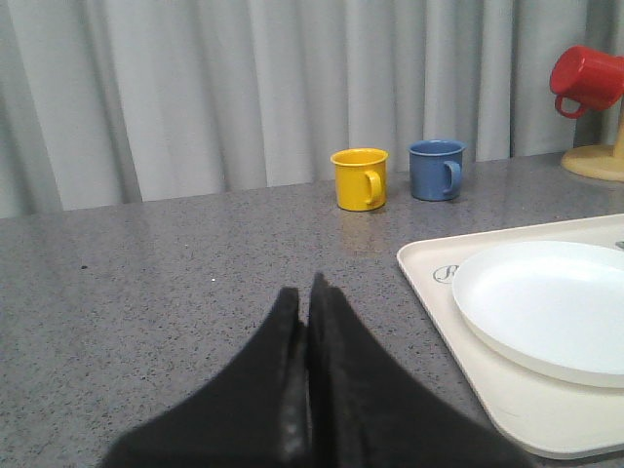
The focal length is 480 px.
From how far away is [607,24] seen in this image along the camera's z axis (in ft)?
2.458

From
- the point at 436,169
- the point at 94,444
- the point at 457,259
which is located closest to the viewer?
the point at 94,444

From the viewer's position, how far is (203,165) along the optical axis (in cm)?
74.6

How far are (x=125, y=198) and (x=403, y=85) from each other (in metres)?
0.475

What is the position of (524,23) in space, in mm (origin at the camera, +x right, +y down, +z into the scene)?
(322, -288, 736)

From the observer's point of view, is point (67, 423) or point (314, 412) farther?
point (67, 423)

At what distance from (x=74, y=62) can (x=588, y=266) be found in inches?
26.66

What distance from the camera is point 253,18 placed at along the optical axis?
0.677 m

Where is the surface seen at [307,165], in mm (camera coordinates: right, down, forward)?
(-8, -76, 766)

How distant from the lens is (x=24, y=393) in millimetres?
366

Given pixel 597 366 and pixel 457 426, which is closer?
pixel 457 426

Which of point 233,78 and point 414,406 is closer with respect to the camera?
point 414,406

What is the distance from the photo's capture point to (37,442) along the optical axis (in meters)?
0.320

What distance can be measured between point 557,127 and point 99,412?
761 millimetres

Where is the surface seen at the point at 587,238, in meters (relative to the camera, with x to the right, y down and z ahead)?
(0.289, 0.027, 0.508)

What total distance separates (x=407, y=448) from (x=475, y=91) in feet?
2.567

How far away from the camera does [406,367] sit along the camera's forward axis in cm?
35.3

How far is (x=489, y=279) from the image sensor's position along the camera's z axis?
0.444 metres

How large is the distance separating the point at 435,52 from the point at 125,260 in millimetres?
520

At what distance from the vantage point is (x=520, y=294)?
42.0 centimetres

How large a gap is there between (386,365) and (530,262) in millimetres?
428

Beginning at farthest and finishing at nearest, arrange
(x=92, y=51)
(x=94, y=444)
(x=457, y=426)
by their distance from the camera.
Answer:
(x=92, y=51) > (x=94, y=444) > (x=457, y=426)

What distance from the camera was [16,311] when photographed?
48.1 cm
